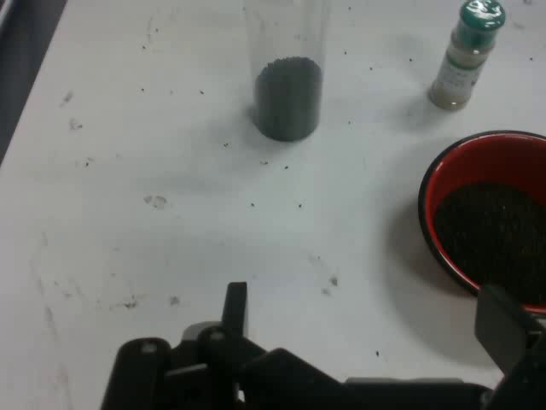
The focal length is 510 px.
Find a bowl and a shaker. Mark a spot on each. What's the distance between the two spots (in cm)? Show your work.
Bowl: pixel (444, 170), depth ≈ 41.7 cm
Shaker: pixel (466, 55), depth ≈ 45.2 cm
Gap across the image ≈ 10.6 cm
Depth gap = 45.2 - 41.7 = 3.5 cm
Distance = √(gap across the image² + depth gap²) = √(10.6² + 3.5²) = 11.2 cm
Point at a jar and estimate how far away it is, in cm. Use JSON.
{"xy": [288, 86], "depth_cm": 42.8}
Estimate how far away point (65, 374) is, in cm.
39.8
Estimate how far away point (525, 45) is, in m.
0.546
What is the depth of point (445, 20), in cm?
56.8
